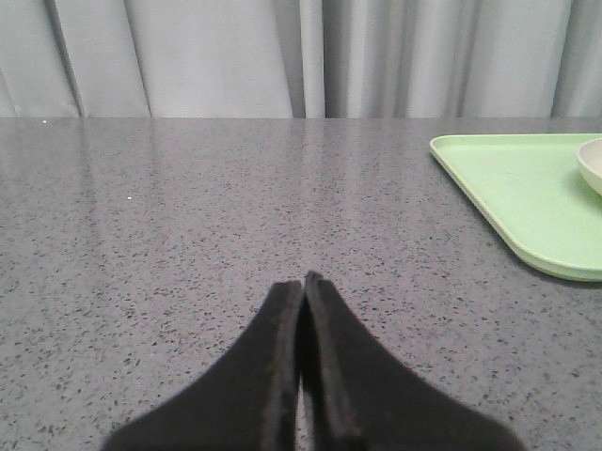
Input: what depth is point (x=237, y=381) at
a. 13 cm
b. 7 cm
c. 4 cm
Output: b
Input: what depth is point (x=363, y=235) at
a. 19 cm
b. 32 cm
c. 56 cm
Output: b
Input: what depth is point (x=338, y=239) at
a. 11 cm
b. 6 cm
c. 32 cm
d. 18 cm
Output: c
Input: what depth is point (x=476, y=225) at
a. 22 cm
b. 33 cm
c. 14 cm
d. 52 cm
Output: b
